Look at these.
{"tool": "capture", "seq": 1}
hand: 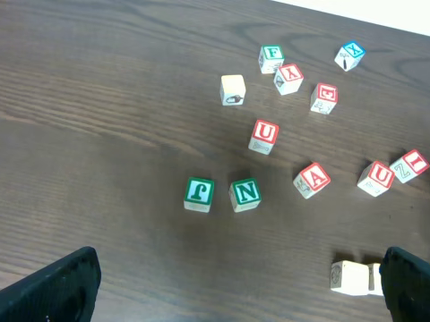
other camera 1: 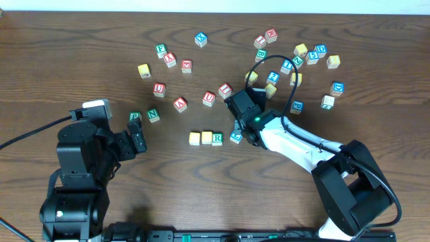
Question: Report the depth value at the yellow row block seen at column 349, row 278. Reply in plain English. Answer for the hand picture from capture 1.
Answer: That's 30.0 cm.

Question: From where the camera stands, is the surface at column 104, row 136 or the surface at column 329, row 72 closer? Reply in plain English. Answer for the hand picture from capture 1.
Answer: It looks like the surface at column 104, row 136 is nearer.

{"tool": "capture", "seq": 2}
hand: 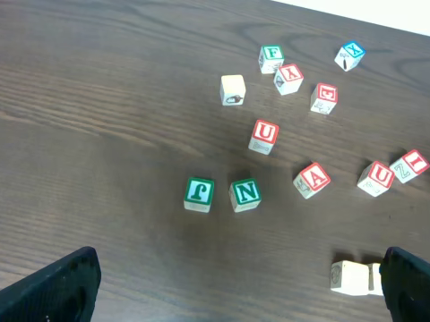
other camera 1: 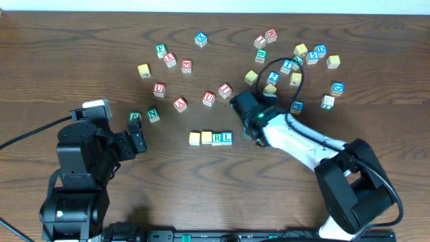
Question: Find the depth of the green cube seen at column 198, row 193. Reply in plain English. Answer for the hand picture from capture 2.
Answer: 33.2 cm, roughly.

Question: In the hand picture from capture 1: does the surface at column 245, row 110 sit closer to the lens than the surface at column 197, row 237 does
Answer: no

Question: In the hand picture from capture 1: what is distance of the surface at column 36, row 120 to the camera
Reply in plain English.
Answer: Maybe 39.4 cm.

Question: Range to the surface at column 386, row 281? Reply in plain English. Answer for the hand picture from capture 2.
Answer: 8.5 cm from the camera.

